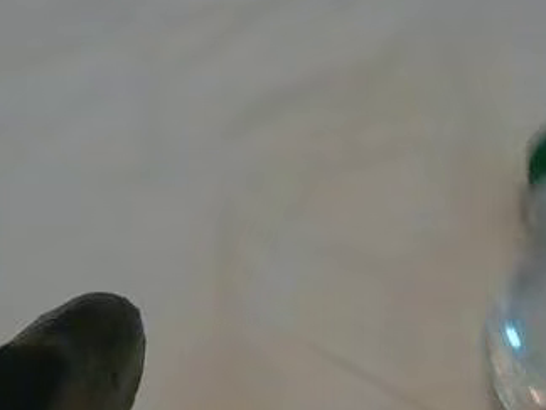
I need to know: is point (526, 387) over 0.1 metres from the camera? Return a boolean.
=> true
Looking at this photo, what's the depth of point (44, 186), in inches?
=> roughly 9.9 inches
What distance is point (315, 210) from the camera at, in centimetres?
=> roughly 22.1 centimetres
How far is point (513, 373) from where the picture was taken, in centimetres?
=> roughly 16.7 centimetres
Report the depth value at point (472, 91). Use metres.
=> roughly 0.239 metres
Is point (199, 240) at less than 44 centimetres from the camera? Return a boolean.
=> true
